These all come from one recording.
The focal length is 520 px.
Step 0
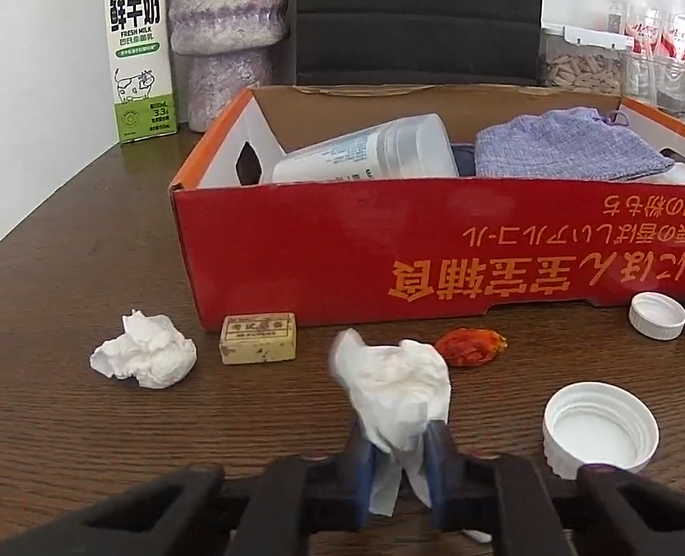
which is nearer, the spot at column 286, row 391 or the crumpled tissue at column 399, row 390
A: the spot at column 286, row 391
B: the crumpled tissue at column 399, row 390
B
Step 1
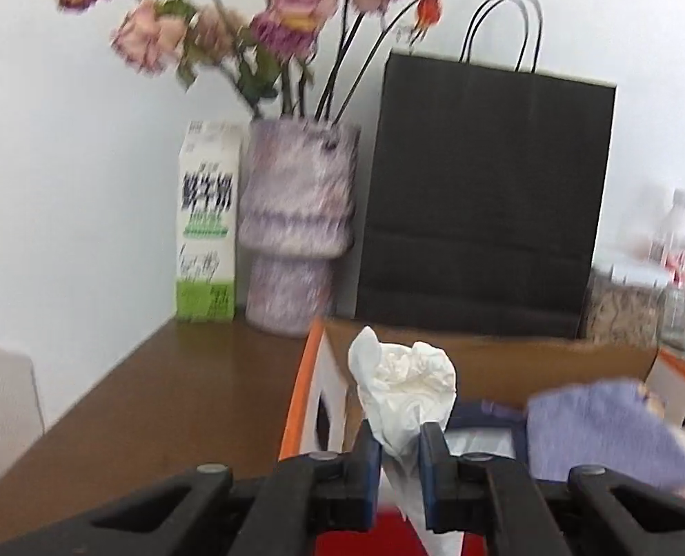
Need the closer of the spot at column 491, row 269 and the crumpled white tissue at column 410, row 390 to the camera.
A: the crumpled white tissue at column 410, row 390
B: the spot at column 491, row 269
A
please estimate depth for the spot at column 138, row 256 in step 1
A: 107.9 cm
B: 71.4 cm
B
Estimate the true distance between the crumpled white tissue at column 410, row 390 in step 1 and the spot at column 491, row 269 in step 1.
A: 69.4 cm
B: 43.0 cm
B
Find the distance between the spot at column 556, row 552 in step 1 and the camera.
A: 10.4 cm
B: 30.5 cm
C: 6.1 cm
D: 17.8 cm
C
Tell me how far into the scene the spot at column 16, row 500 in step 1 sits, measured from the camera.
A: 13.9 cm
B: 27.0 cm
B
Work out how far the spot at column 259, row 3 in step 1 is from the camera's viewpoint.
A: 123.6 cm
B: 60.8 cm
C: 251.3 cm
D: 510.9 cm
B
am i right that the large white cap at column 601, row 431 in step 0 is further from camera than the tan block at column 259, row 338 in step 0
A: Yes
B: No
B
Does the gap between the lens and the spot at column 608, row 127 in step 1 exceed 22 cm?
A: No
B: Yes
B
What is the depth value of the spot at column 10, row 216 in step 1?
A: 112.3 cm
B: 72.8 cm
B
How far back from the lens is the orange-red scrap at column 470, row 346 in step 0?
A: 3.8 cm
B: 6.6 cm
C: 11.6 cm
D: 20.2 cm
D
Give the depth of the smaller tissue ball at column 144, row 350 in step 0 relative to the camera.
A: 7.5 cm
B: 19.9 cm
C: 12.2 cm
B
